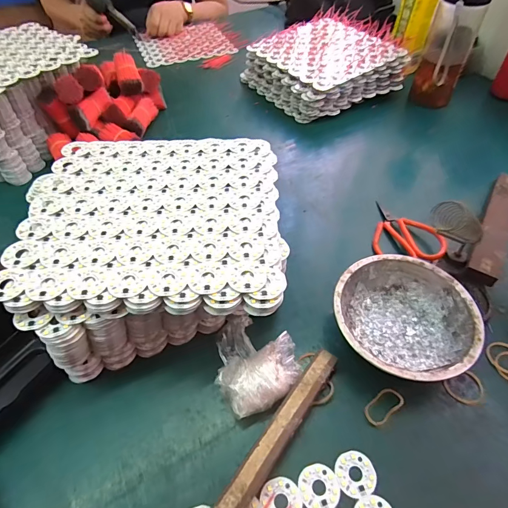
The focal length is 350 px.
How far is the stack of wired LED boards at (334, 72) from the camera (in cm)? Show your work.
Edges: (244, 84), (389, 26)
Physical size ≈ 29.7 cm
Apparent size = √((389 − 244)² + (84 − 26)²) = 156 px
Distance from the camera = focal length × physical size / apparent size = 350 × 29.7 / 156 = 66.6 cm
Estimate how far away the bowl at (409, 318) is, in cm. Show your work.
Edges: (334, 317), (482, 317)
Physical size ≈ 14.0 cm
Apparent size = 482 − 334 = 148 px
Distance from the camera = focal length × physical size / apparent size = 350 × 14.0 / 148 = 33.1 cm
